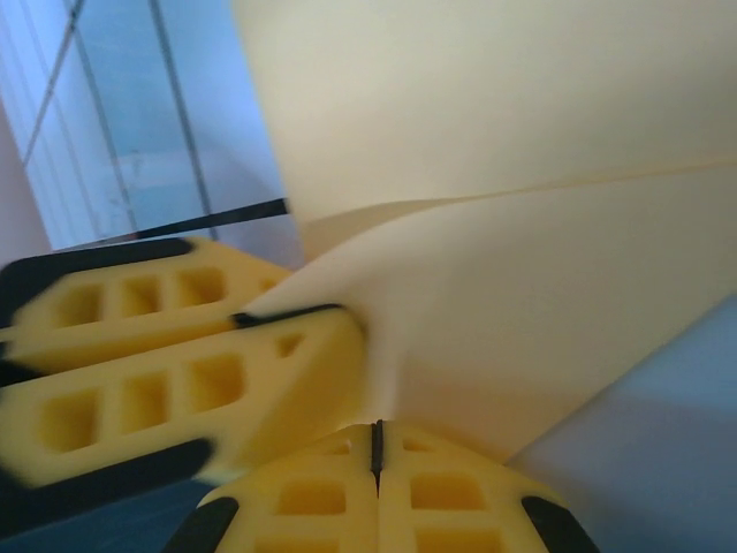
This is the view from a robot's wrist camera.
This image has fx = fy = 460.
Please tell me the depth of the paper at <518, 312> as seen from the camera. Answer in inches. Its depth is about 2.7 inches.
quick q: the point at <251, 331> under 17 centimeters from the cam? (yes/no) Yes.
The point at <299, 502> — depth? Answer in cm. The point at <299, 502> sits about 7.0 centimeters away.
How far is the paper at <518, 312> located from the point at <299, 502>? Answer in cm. I get 4.5 centimeters.
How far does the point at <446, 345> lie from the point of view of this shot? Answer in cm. The camera is 8.3 centimeters from the point at <446, 345>.
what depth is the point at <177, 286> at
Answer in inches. 3.6 inches, roughly.
